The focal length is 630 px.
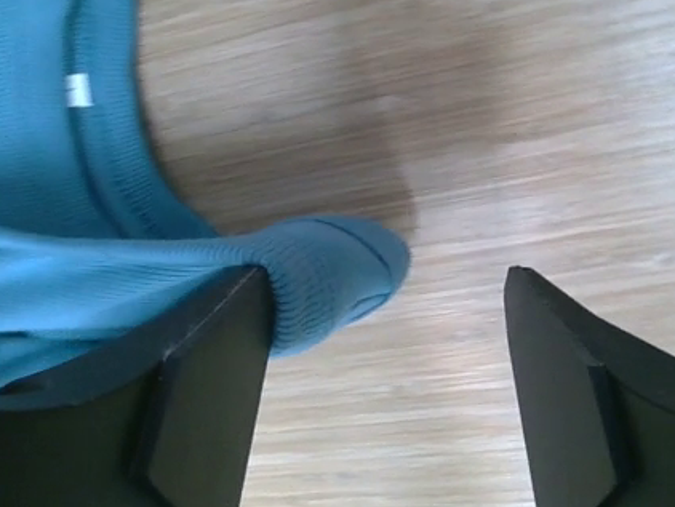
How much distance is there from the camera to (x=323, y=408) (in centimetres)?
25.4

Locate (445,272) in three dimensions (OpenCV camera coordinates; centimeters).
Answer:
(3.7, 0.6, 21.4)

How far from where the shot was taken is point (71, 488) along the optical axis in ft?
0.213

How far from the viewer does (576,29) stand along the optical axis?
0.169 meters

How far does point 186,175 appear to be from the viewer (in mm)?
222

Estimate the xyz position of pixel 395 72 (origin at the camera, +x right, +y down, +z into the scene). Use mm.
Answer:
(18, -55, 187)

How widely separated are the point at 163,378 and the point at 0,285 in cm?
16.4

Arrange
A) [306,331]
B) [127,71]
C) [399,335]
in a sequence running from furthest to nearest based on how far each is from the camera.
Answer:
[399,335] > [127,71] > [306,331]

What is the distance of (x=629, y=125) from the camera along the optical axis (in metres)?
0.177

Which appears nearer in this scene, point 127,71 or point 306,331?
point 306,331

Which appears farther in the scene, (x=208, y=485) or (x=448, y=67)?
(x=448, y=67)

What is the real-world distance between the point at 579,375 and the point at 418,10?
0.416 feet

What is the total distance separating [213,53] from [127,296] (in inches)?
3.18

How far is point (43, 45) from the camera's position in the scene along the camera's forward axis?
202 mm

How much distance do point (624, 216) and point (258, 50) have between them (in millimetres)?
127

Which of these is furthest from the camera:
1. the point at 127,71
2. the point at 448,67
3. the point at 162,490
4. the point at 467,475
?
the point at 467,475

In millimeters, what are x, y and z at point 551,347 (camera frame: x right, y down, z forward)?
(36, 16, 105)

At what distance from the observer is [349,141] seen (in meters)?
0.201

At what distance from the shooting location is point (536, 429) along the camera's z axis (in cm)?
11.6

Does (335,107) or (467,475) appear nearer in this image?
(335,107)

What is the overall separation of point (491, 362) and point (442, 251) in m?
0.047

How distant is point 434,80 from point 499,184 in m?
0.039

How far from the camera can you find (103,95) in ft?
0.687
